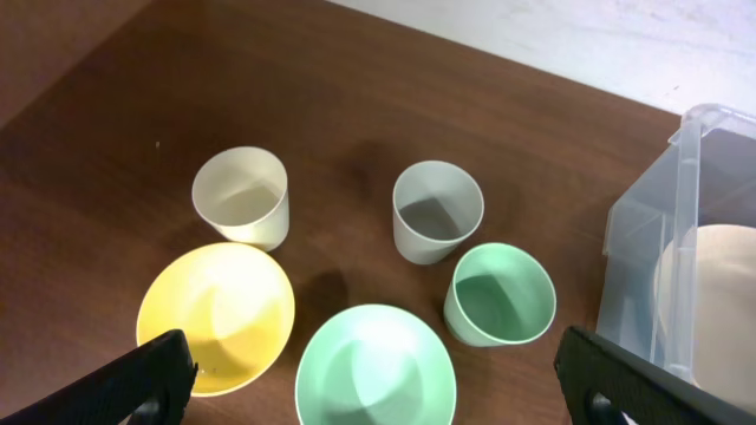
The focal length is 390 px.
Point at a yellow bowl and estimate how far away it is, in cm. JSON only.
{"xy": [219, 296], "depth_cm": 35.2}
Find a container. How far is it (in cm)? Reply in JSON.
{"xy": [693, 190], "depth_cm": 26.3}
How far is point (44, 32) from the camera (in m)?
0.488
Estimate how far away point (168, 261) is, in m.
0.371
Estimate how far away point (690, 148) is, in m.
0.283
